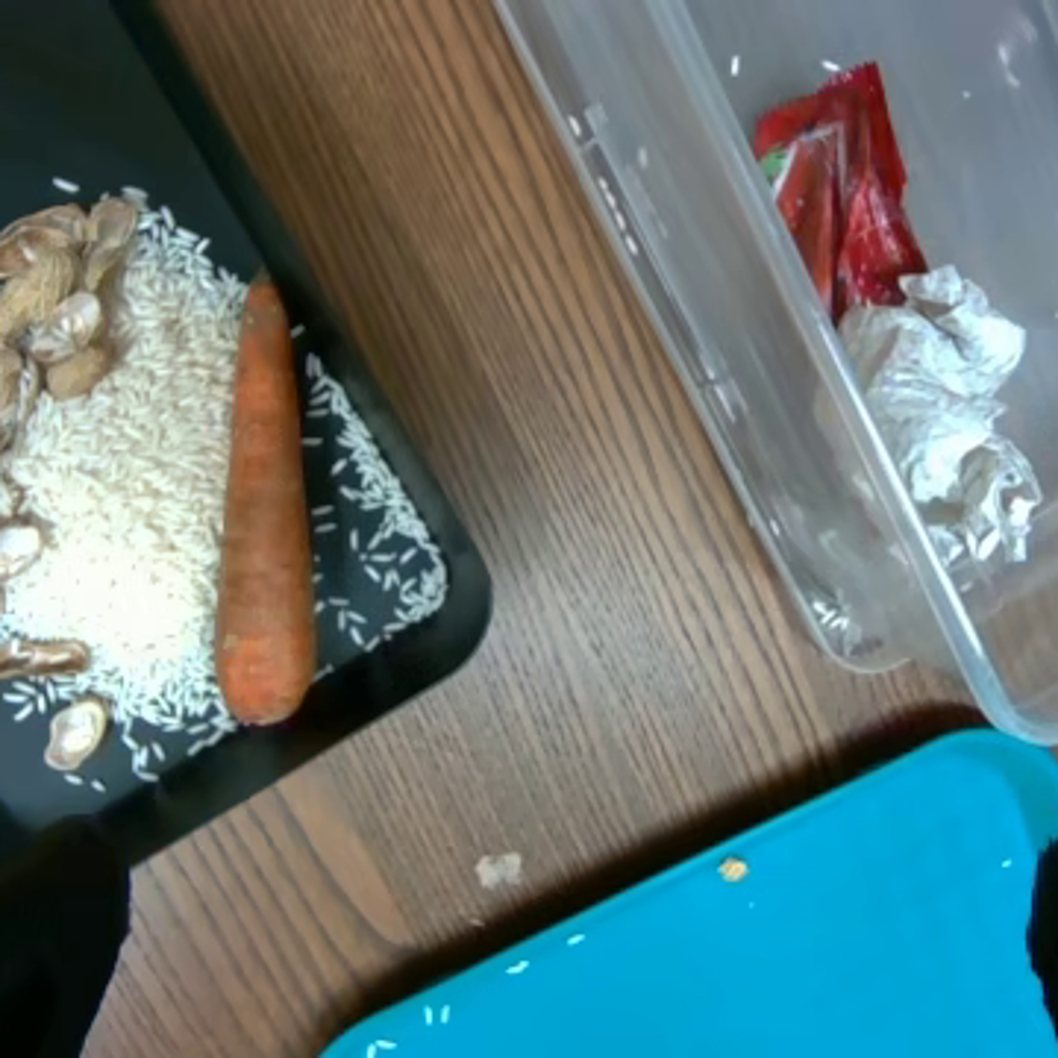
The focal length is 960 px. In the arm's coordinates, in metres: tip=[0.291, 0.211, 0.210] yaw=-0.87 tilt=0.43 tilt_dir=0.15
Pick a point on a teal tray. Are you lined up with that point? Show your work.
Teal tray: pixel (850, 953)
Spot straight below the gripper: (420, 576)
Offset right in the image ≈ 0.158 m
Offset up in the image ≈ -0.145 m
Image right, in the arm's axes = (cos(yaw), sin(yaw)) = (cos(-0.87), sin(-0.87)) = (0.645, -0.764)
Image up, in the arm's axes = (-sin(yaw), cos(yaw)) = (0.764, 0.645)
Move = offset right × image right + offset up × image up = 0.158 × (0.645, -0.764) + (-0.145) × (0.764, 0.645) = (-0.009, -0.214) m
Target = tip + move = (0.291, 0.211) + (-0.009, -0.214) = (0.282, -0.003) m
Distance to move = √((-0.009)² + (-0.214)²) = 0.214 m
Lined up (within 0.02 m)? 0.214 ≥ 0.02, so no
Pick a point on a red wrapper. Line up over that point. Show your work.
Red wrapper: pixel (824, 133)
Spot straight below the gripper: (420, 576)
Offset right in the image ≈ 0.119 m
Offset up in the image ≈ 0.138 m
Image right, in the arm's axes = (cos(yaw), sin(yaw)) = (cos(-0.87), sin(-0.87)) = (0.645, -0.764)
Image up, in the arm's axes = (-sin(yaw), cos(yaw)) = (0.764, 0.645)
Move = offset right × image right + offset up × image up = 0.119 × (0.645, -0.764) + 0.138 × (0.764, 0.645) = (0.182, -0.002) m
Target = tip + move = (0.291, 0.211) + (0.182, -0.002) = (0.473, 0.209) m
Distance to move = √(0.182² + (-0.002)²) = 0.182 m
Lined up before the move (within 0.02 m)? 0.182 ≥ 0.02, so no
